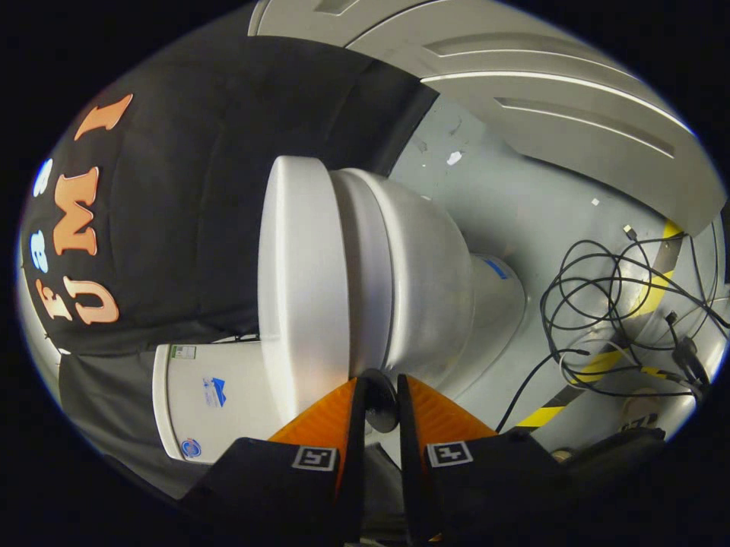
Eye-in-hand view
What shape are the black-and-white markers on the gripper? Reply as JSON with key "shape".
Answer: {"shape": "square"}
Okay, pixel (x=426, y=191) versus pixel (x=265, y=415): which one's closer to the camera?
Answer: Closer: pixel (x=265, y=415)
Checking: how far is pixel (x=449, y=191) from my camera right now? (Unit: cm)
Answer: Approximately 74.8 cm.
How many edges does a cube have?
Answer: 12 edges
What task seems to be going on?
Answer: handling a toilet's seat or lid
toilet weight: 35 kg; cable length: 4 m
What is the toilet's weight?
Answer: 35 kg
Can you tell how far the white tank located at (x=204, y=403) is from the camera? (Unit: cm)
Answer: Maybe 38.3 cm.
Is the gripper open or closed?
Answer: nearly closed
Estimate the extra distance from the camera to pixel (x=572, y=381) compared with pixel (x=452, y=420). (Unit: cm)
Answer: Roughly 27.0 cm farther from the camera.
